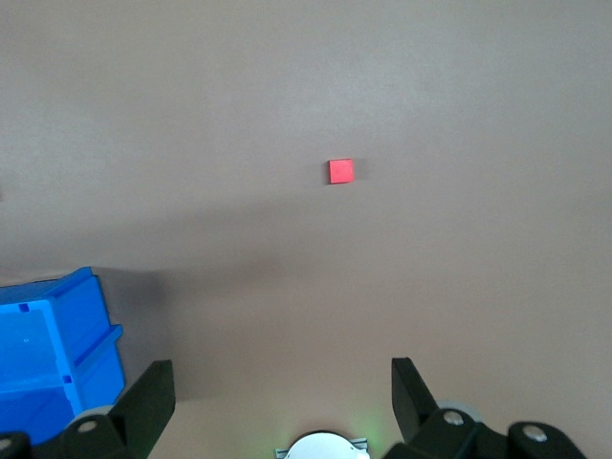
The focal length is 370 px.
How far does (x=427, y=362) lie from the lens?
2.278 feet

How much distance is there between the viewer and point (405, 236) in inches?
24.99

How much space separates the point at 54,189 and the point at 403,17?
627 millimetres

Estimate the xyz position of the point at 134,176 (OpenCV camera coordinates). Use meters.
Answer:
(-0.290, -0.091, 0.614)

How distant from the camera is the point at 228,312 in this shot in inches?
26.50

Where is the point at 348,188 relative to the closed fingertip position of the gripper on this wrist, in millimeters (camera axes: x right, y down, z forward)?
(77, -130, 452)

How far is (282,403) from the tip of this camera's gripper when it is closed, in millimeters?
622

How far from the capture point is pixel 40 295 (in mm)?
529

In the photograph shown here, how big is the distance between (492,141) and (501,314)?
31.0 centimetres

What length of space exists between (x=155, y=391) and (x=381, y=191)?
530 millimetres

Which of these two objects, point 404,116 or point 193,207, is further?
point 193,207

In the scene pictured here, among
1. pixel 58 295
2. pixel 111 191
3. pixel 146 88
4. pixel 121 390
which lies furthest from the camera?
pixel 121 390

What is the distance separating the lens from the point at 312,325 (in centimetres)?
67.8

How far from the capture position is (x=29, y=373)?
0.693m

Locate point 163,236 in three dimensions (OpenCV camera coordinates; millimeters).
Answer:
(-252, 10, 639)

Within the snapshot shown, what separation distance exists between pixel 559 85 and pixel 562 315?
39.8 centimetres

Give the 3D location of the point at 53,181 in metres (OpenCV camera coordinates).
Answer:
(-0.430, -0.084, 0.617)

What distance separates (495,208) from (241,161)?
0.433 metres

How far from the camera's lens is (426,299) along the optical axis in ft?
2.175

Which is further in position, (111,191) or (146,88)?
(111,191)

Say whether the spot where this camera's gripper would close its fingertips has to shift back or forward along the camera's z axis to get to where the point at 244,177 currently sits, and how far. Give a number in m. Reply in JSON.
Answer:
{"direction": "forward", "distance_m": 0.448}

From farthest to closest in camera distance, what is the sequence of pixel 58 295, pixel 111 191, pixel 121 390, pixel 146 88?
pixel 121 390, pixel 111 191, pixel 146 88, pixel 58 295

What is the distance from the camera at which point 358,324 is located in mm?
676

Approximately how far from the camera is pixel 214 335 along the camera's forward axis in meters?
0.685

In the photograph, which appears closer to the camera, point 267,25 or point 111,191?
point 267,25

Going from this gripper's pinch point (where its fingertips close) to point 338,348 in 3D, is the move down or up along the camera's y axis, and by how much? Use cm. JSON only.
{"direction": "down", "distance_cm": 15.9}

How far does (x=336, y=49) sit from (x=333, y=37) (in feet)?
0.055
